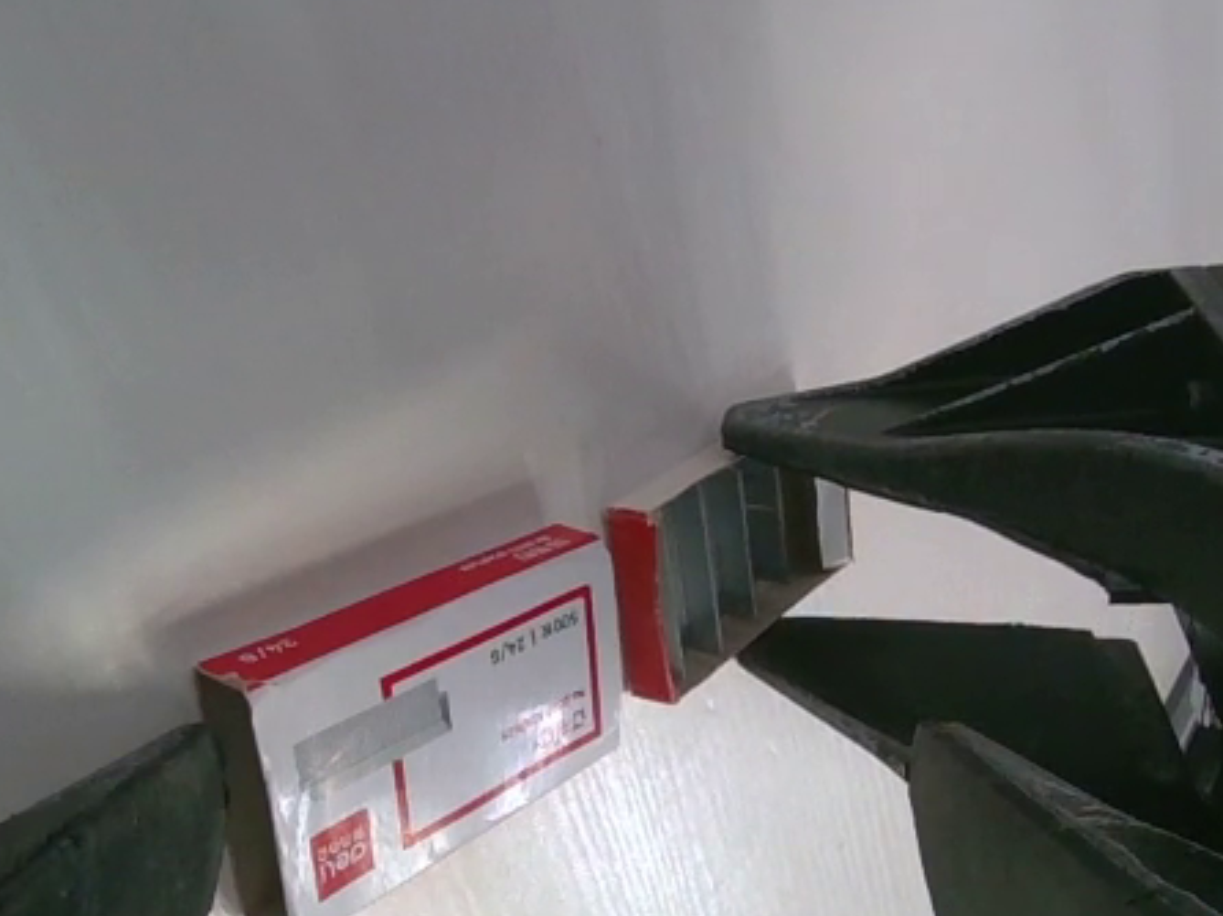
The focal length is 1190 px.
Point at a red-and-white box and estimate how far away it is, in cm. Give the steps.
Pixel: (404, 714)
Endpoints: (373, 597), (468, 840)
Apparent size = √((468 - 373)² + (840 - 597)²) = 261 px
True size ≈ 3.9 cm
Distance = focal length · true size / apparent size = 1190 · 3.9 / 261 = 17.8 cm
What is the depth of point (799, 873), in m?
0.285
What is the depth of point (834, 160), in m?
0.246
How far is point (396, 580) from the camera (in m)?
0.173
